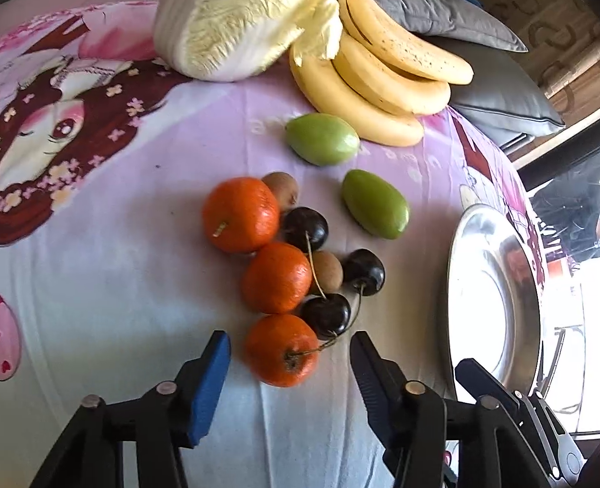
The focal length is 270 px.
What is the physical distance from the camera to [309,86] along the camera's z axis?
0.612 feet

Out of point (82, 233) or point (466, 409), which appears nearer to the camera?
point (466, 409)

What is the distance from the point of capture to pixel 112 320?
10.6cm

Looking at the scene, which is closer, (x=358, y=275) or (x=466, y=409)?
(x=466, y=409)

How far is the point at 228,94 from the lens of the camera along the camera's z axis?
180 millimetres

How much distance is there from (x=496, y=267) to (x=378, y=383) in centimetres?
27.4

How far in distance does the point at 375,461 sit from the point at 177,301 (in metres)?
0.161

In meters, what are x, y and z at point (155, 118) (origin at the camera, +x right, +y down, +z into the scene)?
(-0.099, -0.090, 0.151)

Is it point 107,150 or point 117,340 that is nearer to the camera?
point 117,340

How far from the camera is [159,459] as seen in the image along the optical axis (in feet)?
0.134

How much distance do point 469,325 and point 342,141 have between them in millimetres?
198

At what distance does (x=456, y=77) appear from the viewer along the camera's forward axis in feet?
0.648

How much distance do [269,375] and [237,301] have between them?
43 mm

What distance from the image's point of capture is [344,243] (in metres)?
0.177

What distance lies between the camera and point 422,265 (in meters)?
0.199

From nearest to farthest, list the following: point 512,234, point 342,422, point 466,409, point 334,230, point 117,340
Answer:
1. point 466,409
2. point 117,340
3. point 342,422
4. point 334,230
5. point 512,234

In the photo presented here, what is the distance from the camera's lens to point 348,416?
13.4cm

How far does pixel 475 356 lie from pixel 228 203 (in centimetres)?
25.2

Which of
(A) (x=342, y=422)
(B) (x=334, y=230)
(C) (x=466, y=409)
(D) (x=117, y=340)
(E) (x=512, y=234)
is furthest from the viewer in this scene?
(E) (x=512, y=234)

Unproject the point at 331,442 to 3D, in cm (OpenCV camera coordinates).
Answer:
(2.0, 11.6, 12.4)

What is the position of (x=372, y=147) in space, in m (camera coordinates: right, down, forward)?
(0.067, -0.089, 0.228)

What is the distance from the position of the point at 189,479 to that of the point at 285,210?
0.162 metres

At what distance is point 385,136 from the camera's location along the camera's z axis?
225 mm
